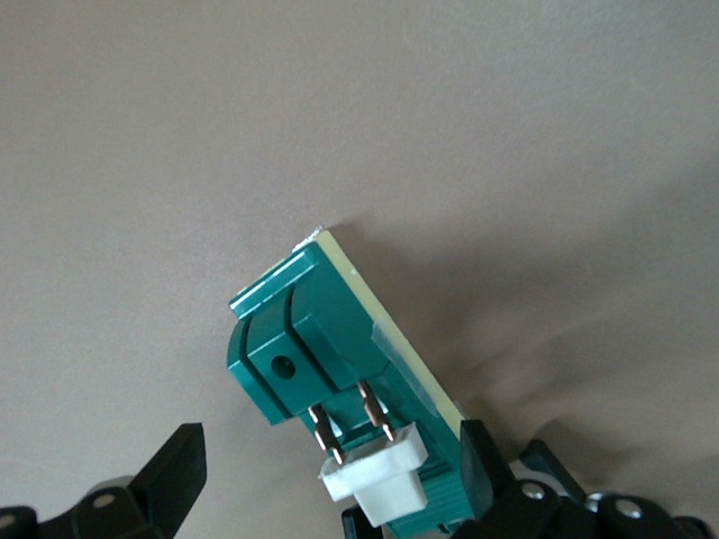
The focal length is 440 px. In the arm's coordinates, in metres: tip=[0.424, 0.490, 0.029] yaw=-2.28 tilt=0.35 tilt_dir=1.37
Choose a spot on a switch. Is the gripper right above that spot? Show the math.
Switch: at (305, 337)
Where the gripper would land: (333, 429)
Gap right in the picture: about -0.003 m
Gap up in the picture: about 0.045 m
Picture right, in the arm's axes = (cos(yaw), sin(yaw)) = (cos(-2.28), sin(-2.28)) = (-0.651, -0.759)
Picture up, in the arm's axes = (-sin(yaw), cos(yaw)) = (0.759, -0.651)
Move = gap right * picture right + gap up * picture up = -0.003 * (-0.651, -0.759) + 0.045 * (0.759, -0.651) = (0.036, -0.027) m
Goal = tip + move = (0.424, 0.490) + (0.036, -0.027) = (0.460, 0.463) m
Length of the move = sqrt(0.036^2 + (-0.027)^2) = 0.045 m
Lined up (within 0.02 m)? 0.045 >= 0.02, so no
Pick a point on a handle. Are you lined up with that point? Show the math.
Handle: at (382, 478)
Where the gripper would land: (333, 429)
Gap right in the picture: about 0.021 m
Gap up in the picture: about -0.008 m
Picture right, in the arm's axes = (cos(yaw), sin(yaw)) = (cos(-2.28), sin(-2.28)) = (-0.651, -0.759)
Picture up, in the arm's axes = (-sin(yaw), cos(yaw)) = (0.759, -0.651)
Move = gap right * picture right + gap up * picture up = 0.021 * (-0.651, -0.759) + (-0.008) * (0.759, -0.651) = (-0.020, -0.011) m
Goal = tip + move = (0.424, 0.490) + (-0.020, -0.011) = (0.404, 0.479) m
Length of the move = sqrt((-0.020)^2 + (-0.011)^2) = 0.023 m
Lined up (within 0.02 m)? 0.023 >= 0.02, so no
